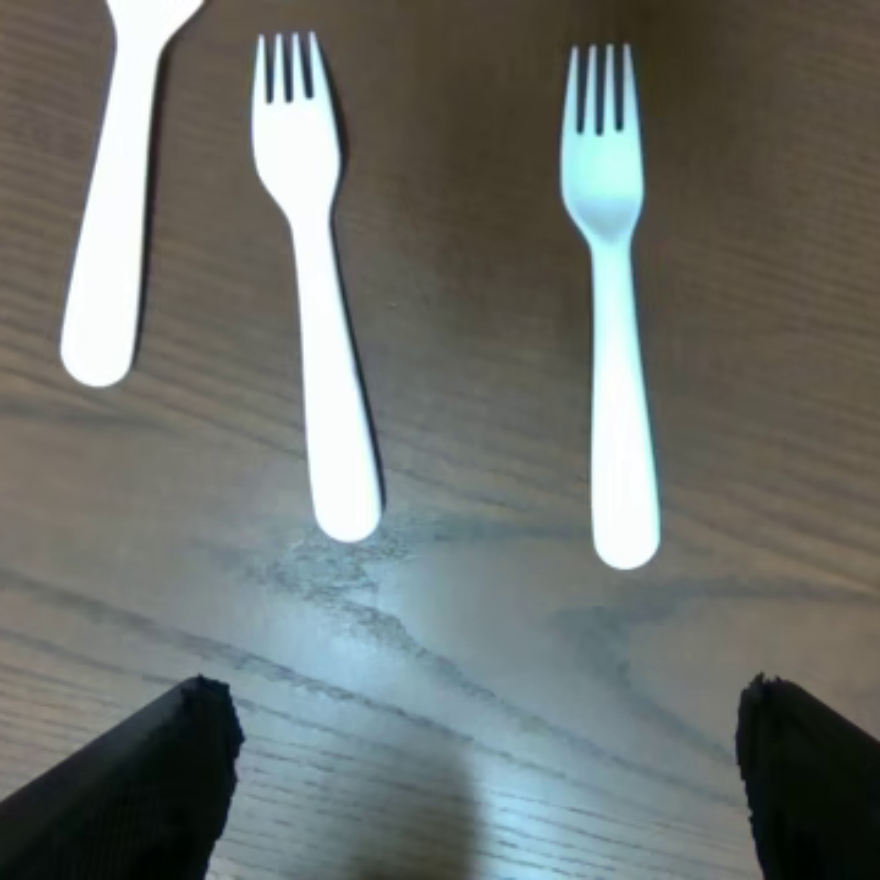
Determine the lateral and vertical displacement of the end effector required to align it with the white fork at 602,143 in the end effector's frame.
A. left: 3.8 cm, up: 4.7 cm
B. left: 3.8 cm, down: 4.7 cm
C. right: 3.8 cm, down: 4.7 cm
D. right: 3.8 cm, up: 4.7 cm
D
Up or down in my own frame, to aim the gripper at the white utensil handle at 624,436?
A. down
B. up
A
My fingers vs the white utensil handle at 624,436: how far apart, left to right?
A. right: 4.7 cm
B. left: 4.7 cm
A
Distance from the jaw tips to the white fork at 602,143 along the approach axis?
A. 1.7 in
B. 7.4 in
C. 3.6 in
B
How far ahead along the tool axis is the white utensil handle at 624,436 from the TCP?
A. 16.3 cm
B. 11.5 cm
A
